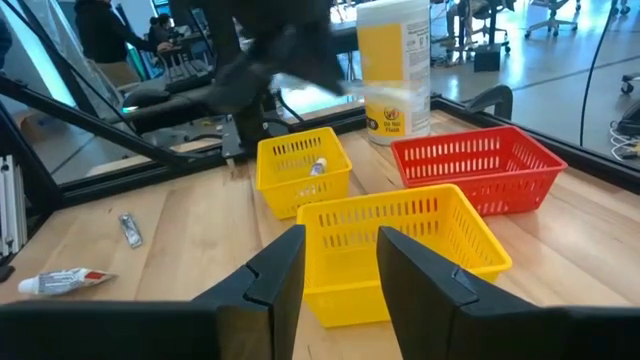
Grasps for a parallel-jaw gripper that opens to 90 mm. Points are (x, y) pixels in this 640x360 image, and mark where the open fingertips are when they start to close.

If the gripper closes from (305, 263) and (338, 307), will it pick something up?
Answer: No

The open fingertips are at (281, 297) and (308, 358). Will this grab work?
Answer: No

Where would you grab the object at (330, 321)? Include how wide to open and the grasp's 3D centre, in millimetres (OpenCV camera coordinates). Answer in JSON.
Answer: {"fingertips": [[288, 322], [404, 302]], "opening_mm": 86, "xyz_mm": [22, 96, 239]}

